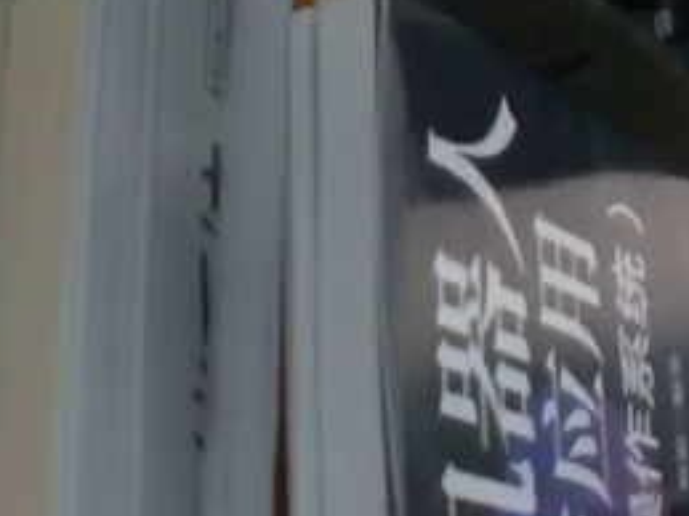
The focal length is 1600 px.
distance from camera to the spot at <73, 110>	279 millimeters.
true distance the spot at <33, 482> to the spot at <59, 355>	26 millimeters.
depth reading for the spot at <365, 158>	273 millimeters.
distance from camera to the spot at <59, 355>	262 millimeters.
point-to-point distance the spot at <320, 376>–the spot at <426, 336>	20 millimeters.
